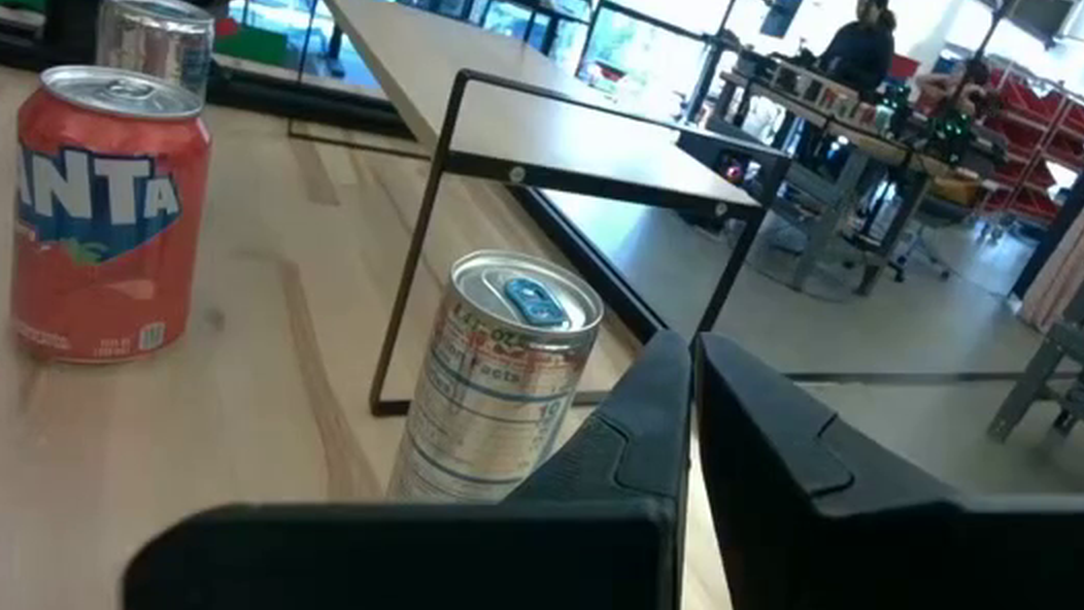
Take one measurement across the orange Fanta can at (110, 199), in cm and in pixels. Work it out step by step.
Actual span ≈ 12.9 cm
Edge pixels: (105, 360), (115, 70)
Span in the image = sqrt((115 - 105)^2 + (360 - 70)^2) = 290 px
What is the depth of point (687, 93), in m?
4.30
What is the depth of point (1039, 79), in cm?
428.8
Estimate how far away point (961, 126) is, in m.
3.38
